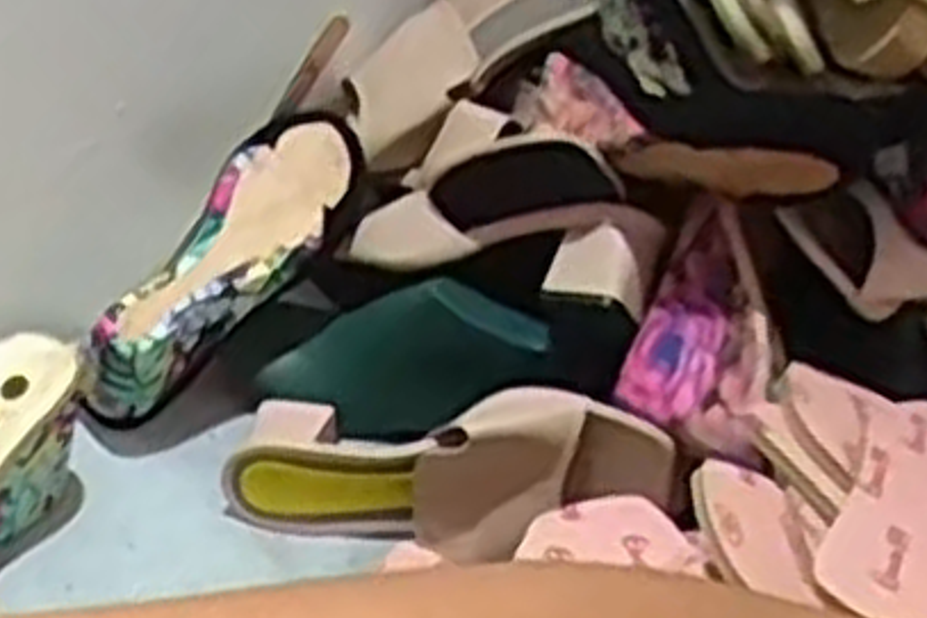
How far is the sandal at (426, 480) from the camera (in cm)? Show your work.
Edges: (224, 491), (679, 466)
Actual span: about 24.6 cm
Span in the image = sqrt((679 - 224)^2 + (491 - 466)^2) = 456 px
Focal length: about 1590 px
Distance = focal length * actual span / span in the image = 1590 * 24.6 / 456 = 85.8 cm
